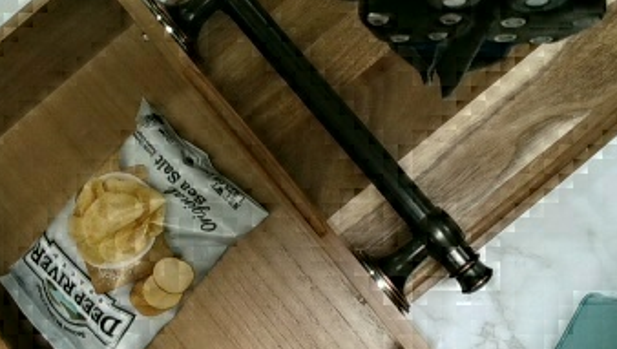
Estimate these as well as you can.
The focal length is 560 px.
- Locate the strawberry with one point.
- This image doesn't seem to have a strawberry in it.
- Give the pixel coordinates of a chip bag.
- (126, 251)
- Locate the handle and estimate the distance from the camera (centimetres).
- (333, 128), 38.0 cm
